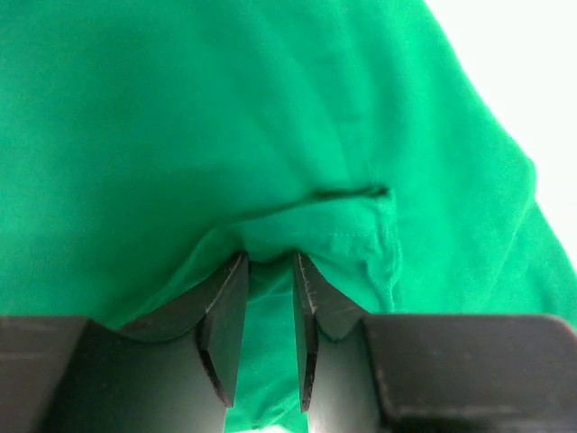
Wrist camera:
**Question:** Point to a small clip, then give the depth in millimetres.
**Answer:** I'd need a view that shows the small clip, and this one doesn't.

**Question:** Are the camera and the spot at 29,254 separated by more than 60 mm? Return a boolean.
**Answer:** True

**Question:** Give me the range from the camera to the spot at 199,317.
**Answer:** 80 mm

